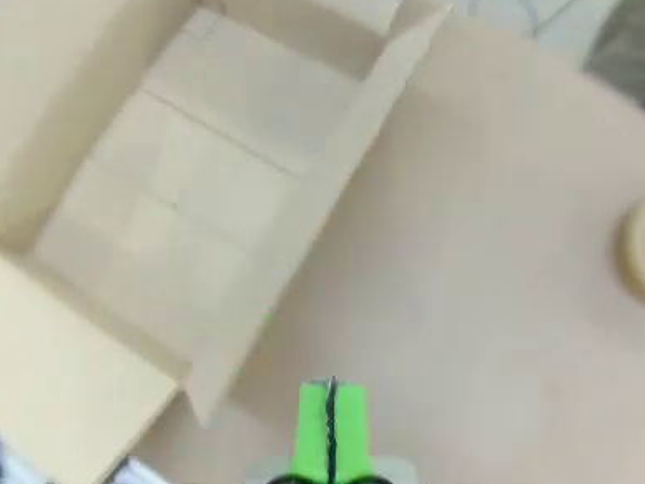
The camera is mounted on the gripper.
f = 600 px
So how far is the surface at [551, 22] from the surface at [544, 160]?
1.236 m
I need the actual distance from the surface at [557, 148] to the surface at [431, 113], not the on-screen one.
0.139 m
Compute the depth of the surface at [557, 148] in camera coordinates.
0.596 m
In terms of distance from the camera, by what margin does the surface at [551, 22] exceed the surface at [170, 261]?
1.010 m
Depth estimate for the surface at [137, 197], please.
0.610 m
Range to the surface at [544, 160]?
0.594 m
Compute the depth of the surface at [311, 295] in camera coordinates.
0.580 m
